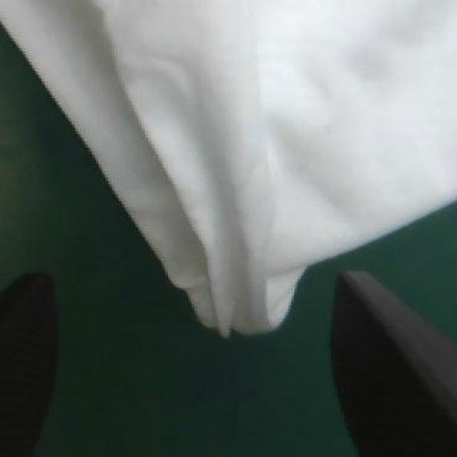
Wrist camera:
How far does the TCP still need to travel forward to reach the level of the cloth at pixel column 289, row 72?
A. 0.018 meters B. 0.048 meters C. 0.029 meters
C. 0.029 meters
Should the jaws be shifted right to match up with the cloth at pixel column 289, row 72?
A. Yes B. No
A. Yes
